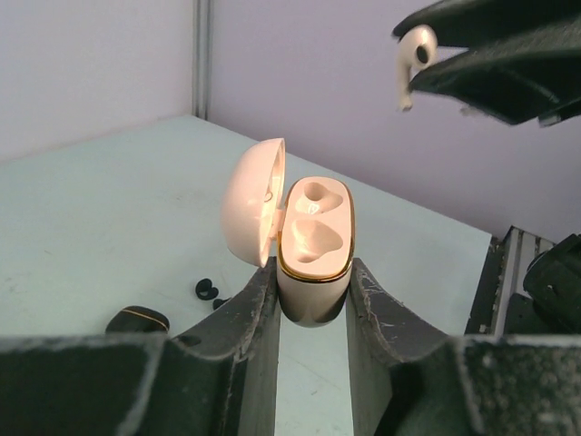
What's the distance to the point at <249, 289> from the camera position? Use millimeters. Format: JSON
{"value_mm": 112}
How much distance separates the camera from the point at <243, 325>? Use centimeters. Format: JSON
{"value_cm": 8.6}
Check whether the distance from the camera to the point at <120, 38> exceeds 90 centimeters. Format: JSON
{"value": false}
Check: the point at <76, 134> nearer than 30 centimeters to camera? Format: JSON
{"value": false}
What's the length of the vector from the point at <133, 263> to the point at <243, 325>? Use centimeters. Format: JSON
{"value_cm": 43.5}
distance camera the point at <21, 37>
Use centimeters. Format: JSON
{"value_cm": 59.2}
